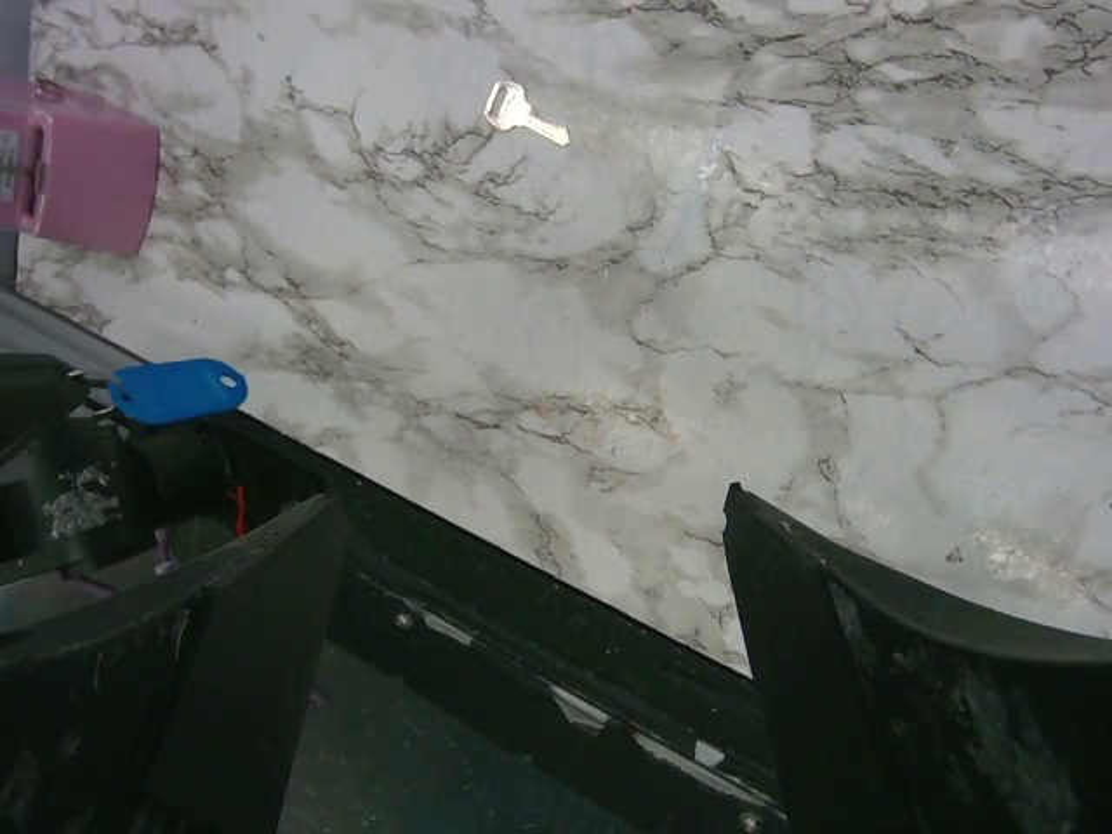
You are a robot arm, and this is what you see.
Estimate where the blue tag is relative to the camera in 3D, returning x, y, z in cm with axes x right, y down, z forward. (-12.9, -0.9, 21.8)
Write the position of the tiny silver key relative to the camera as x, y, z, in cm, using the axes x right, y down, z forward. (-2.8, -16.6, 36.4)
